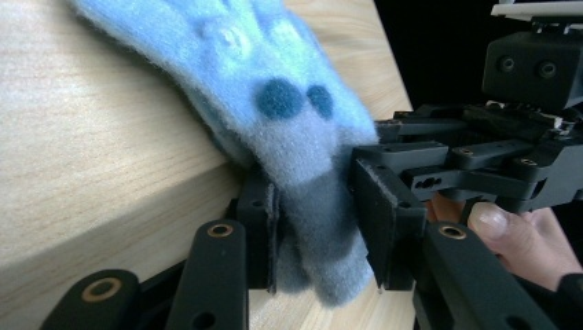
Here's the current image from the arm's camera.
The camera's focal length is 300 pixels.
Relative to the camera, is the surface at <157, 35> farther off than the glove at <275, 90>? No.
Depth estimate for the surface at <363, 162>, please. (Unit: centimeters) 9
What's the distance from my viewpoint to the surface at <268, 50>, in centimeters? 10
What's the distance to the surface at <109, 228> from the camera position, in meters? 0.07
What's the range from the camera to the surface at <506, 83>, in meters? 0.16
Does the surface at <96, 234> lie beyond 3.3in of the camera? No.
